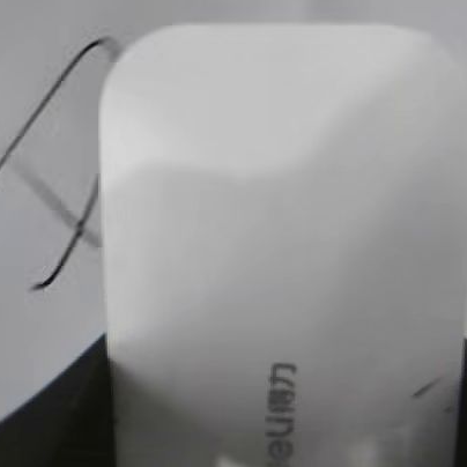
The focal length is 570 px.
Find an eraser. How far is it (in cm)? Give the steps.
Pixel: (283, 220)
Endpoints: (104, 274), (466, 274)
Size in pixels = 466 - 104 = 362 px
Actual size ≈ 6.1 cm
Depth = focal length × actual size / size in pixels = 570 × 6.1 / 362 = 9.6 cm
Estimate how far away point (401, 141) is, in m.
0.091
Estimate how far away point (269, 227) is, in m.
0.093
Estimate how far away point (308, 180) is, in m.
0.092
